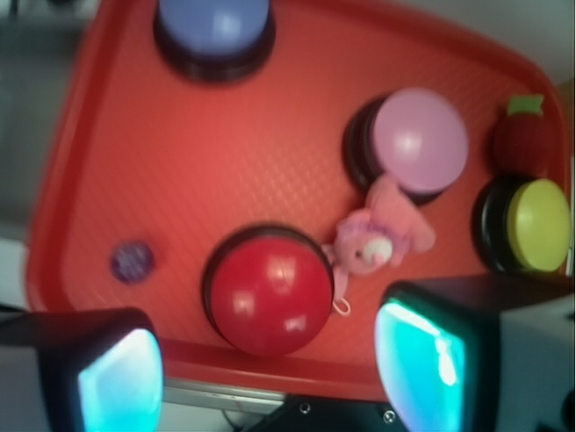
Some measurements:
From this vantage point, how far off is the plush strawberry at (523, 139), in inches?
8.0 in
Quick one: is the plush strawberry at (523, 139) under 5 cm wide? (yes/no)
yes
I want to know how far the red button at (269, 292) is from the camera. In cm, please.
15.9 cm
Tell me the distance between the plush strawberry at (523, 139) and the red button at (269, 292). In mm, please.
215 mm
